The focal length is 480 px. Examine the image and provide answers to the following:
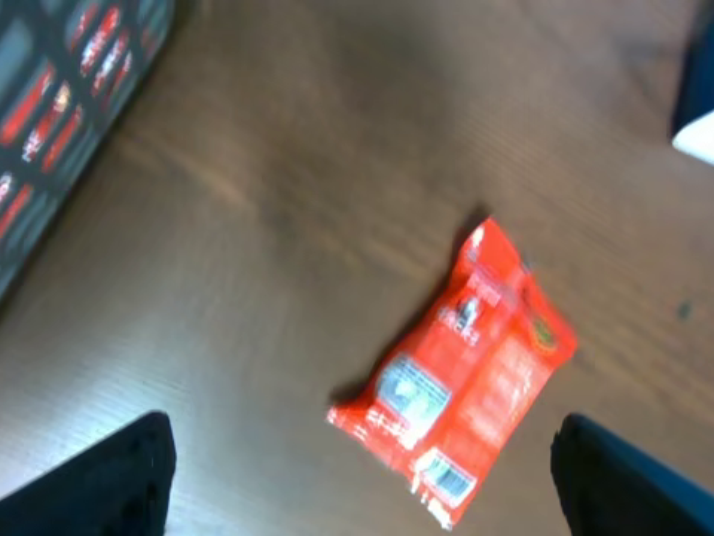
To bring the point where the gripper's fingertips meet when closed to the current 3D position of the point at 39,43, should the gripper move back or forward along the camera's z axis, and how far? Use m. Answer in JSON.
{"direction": "forward", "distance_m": 0.040}

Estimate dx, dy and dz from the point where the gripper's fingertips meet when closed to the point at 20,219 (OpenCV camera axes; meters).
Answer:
(-0.136, -0.053, 0.100)

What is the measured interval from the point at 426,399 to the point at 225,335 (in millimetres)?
128

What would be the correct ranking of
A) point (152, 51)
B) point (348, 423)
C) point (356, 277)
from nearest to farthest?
1. point (152, 51)
2. point (348, 423)
3. point (356, 277)

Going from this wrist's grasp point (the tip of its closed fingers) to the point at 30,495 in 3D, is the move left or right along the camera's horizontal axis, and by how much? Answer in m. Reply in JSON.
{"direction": "left", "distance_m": 0.042}

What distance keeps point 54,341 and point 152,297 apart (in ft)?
0.19

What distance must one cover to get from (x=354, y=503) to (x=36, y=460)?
0.19 metres

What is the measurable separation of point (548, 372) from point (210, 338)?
0.711 ft

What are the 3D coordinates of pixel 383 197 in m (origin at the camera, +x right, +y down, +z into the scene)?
(0.018, -0.047, 0.326)

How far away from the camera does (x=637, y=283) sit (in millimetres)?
376

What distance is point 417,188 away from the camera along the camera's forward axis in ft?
1.09

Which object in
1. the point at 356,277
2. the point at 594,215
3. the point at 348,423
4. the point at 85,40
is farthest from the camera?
the point at 594,215

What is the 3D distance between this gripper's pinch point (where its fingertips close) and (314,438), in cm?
22.6

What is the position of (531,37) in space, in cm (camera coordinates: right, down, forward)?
(13.2, -17.4, 36.3)

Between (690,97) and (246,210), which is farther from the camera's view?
(690,97)

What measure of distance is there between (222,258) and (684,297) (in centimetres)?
36.2

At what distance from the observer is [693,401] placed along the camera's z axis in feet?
1.26

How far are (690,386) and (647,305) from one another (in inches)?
3.05

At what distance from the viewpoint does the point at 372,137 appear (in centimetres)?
32.6

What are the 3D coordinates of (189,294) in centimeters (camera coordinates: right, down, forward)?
(-10.1, 1.6, 29.2)

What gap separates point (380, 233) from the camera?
1.064 feet

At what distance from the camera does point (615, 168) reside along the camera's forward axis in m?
0.38

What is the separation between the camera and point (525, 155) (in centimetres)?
35.6

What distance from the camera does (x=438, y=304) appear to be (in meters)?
0.31

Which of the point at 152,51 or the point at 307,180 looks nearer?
the point at 152,51

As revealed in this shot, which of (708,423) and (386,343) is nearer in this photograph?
(386,343)

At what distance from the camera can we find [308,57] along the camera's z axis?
1.042ft
